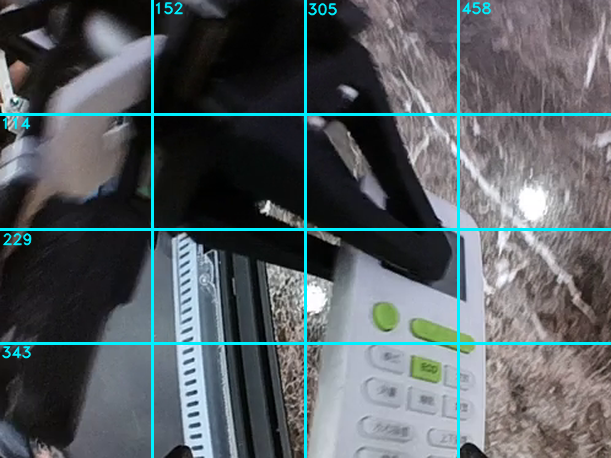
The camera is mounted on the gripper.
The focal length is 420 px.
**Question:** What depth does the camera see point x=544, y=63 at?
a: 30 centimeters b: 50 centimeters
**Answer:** a

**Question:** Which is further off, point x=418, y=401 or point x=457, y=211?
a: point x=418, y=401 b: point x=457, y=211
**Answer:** b

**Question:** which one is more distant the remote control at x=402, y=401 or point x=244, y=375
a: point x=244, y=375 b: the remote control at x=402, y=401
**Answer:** a

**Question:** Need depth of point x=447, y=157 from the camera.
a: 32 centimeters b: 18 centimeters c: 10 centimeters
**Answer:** a

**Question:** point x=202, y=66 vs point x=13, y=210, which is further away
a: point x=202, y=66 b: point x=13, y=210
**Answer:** a

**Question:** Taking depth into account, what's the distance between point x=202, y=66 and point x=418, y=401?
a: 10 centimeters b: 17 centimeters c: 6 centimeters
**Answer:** a

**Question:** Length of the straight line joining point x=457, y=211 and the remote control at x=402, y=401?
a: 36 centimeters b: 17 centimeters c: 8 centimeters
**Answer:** c

